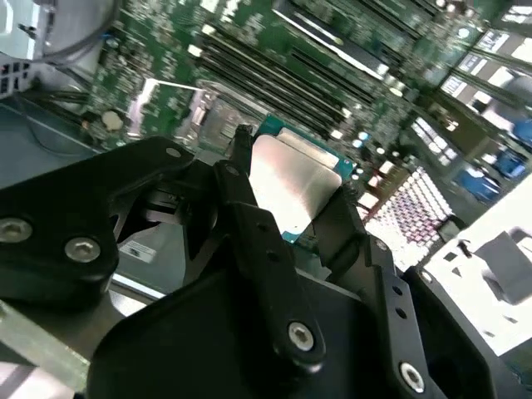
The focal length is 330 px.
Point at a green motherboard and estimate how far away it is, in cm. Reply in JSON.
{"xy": [191, 70], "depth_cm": 31.0}
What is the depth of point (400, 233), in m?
0.28
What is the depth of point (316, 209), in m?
0.15
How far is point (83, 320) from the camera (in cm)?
6.0
